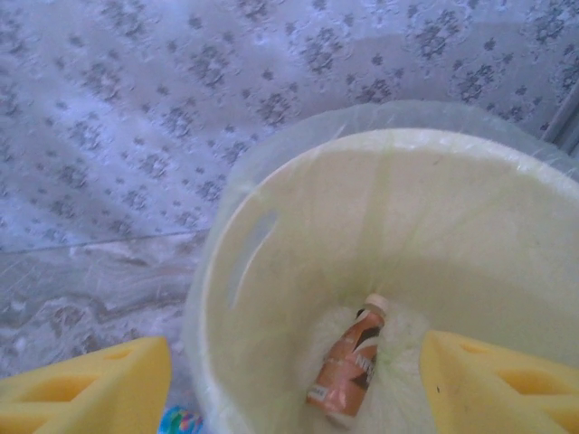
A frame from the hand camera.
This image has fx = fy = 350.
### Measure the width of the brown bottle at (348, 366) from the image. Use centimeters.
approx. 5.2 cm

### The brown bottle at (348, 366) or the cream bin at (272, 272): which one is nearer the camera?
the cream bin

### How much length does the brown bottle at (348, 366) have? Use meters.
approx. 0.158 m

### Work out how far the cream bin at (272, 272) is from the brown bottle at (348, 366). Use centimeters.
approx. 16.3 cm

